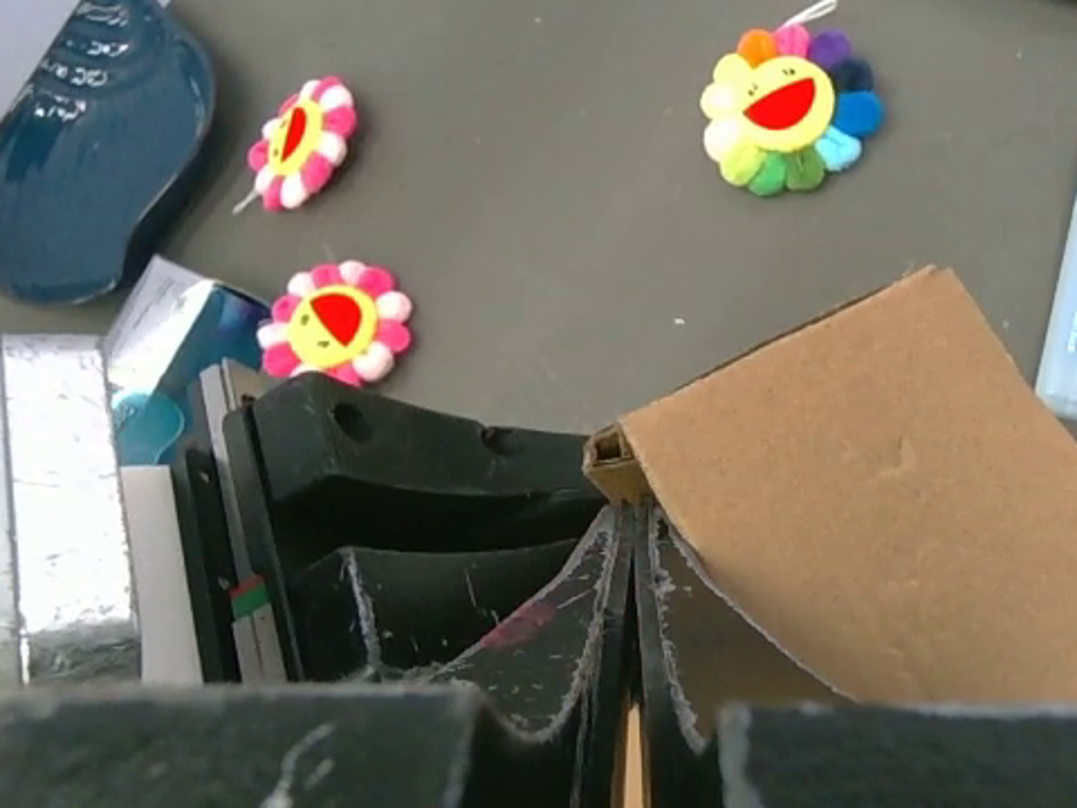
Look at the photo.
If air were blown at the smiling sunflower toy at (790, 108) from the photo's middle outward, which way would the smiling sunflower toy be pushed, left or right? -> right
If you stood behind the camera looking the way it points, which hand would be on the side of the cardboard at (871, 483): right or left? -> right
